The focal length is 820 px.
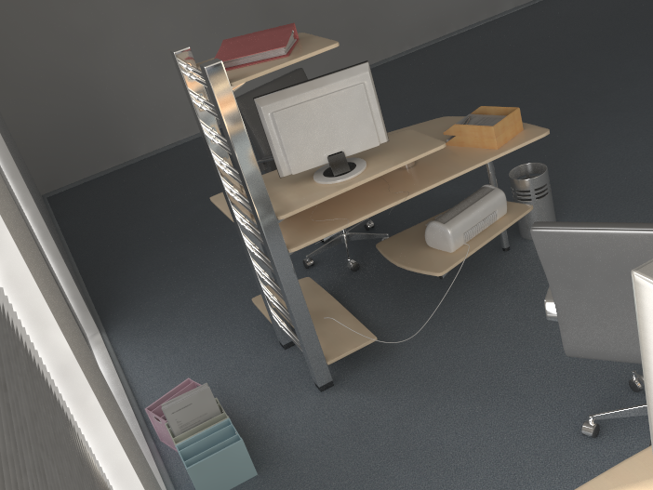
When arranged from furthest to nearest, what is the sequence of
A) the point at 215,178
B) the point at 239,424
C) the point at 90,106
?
the point at 90,106, the point at 215,178, the point at 239,424

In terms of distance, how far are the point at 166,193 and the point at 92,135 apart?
1.26 metres

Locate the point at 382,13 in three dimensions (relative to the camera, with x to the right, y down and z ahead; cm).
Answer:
(57, -231, 828)

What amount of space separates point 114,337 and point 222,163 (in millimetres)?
1620

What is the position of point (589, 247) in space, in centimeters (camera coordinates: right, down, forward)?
(77, 1, 238)

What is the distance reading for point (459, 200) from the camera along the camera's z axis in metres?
5.16

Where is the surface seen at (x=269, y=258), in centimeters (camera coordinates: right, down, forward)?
(-26, 6, 378)

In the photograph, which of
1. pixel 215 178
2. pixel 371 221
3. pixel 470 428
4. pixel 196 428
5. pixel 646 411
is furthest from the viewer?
pixel 215 178

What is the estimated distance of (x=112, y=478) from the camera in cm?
199

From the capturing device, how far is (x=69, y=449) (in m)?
1.54

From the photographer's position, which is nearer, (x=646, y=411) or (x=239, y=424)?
(x=646, y=411)

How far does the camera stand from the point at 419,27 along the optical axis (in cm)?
849

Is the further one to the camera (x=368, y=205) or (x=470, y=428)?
(x=368, y=205)

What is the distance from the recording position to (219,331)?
15.0ft

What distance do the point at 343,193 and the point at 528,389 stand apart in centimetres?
123

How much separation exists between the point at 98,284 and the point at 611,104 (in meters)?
3.79

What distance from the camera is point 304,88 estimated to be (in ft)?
11.6

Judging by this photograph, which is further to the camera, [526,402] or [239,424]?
[239,424]

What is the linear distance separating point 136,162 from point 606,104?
4.21m

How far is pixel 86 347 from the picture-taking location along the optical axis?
2.54 meters

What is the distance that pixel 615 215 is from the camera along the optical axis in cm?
446

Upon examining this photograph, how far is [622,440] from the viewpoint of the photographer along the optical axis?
9.83 ft

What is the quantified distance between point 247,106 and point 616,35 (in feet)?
13.3
